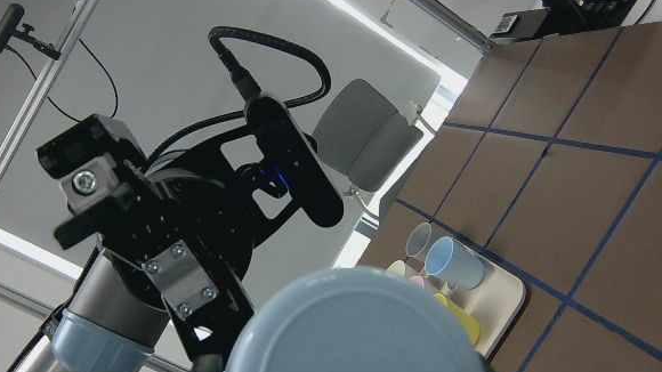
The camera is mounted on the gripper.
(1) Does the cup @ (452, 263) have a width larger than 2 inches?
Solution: Yes
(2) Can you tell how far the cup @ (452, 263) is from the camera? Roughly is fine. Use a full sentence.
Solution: The camera sees the cup @ (452, 263) at a depth of 0.93 meters.
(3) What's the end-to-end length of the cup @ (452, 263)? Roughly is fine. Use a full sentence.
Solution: At its longest, the cup @ (452, 263) measures roughly 0.10 meters.
